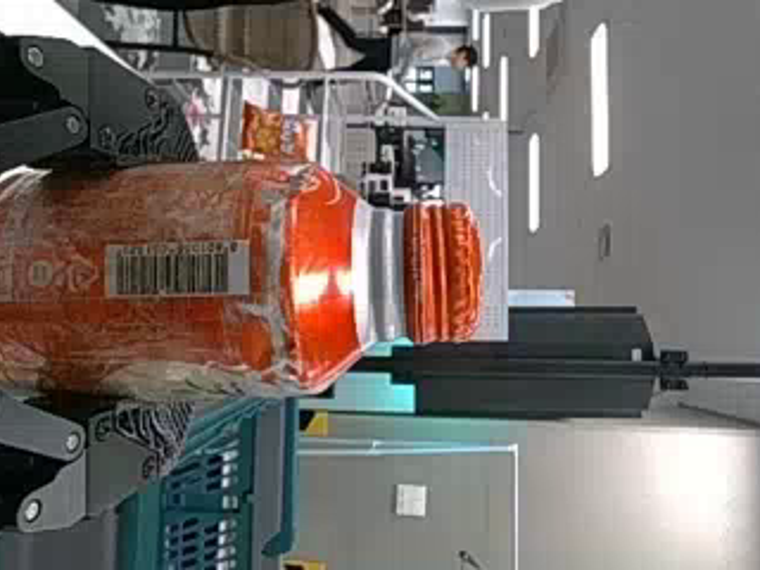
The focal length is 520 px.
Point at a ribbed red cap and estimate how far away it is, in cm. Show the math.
Pixel: (445, 274)
Edges: (442, 203), (442, 340)
Apparent size = 340 − 203 = 137 px
Physical size ≈ 3.8 cm
Depth = focal length × physical size ÷ apparent size = 520 × 3.8 ÷ 137 = 14.4 cm
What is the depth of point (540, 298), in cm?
209.1
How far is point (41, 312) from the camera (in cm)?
13.3
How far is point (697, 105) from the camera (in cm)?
295.2
